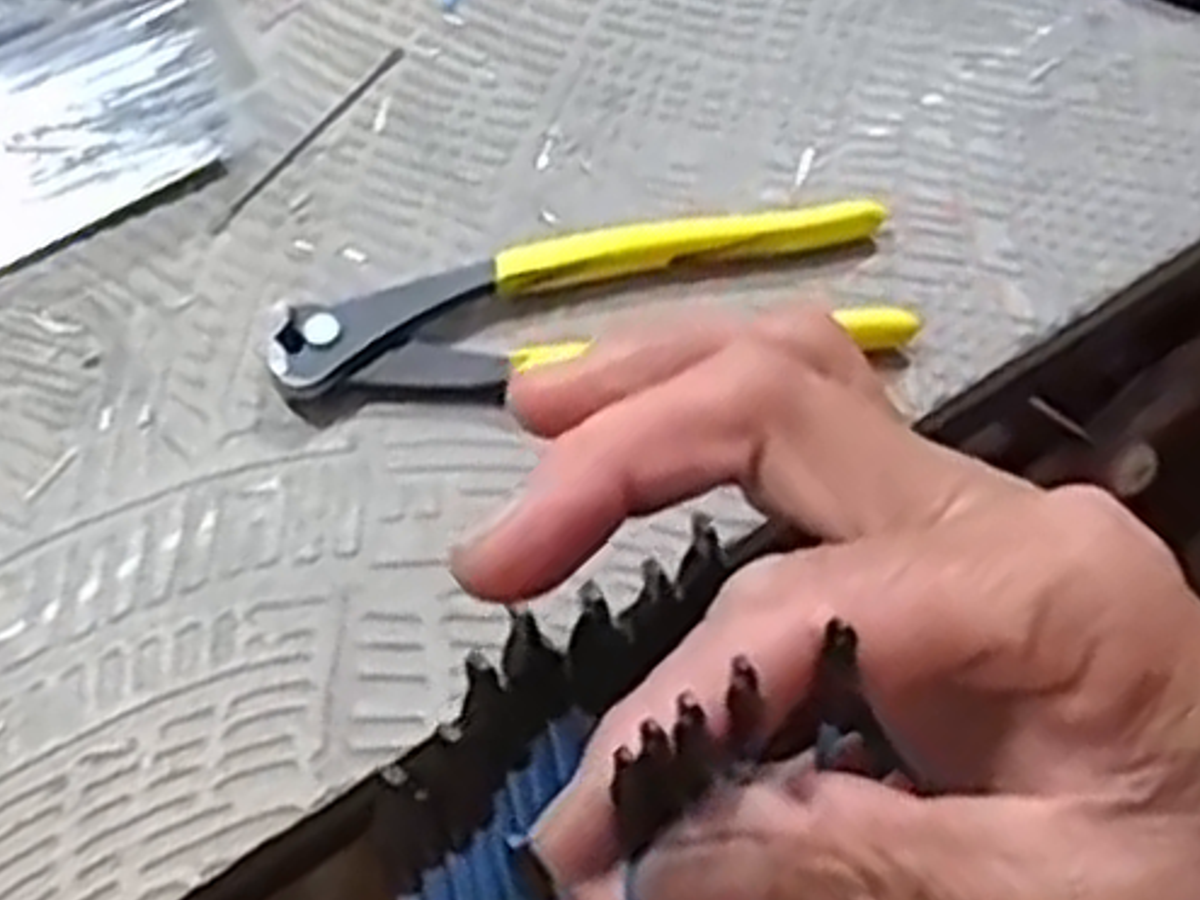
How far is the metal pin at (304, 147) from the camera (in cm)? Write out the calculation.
Opposite edges: (211, 231), (403, 48)
Physical span across the line of sight: about 8.0 cm
Span in pixels = sqrt((403 - 211)^2 + (231 - 48)^2) = 265 px
Focal length: about 1520 px
Distance from the camera = focal length * physical span / span in pixels = 1520 * 8.0 / 265 = 45.9 cm
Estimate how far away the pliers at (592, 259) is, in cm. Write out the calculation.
Opposite edges: (271, 377), (909, 311)
Physical span across the line of sight: about 17.3 cm
Span in pixels = sqrt((909 - 271)^2 + (377 - 311)^2) = 641 px
Distance from the camera = focal length * physical span / span in pixels = 1520 * 17.3 / 641 = 41.0 cm
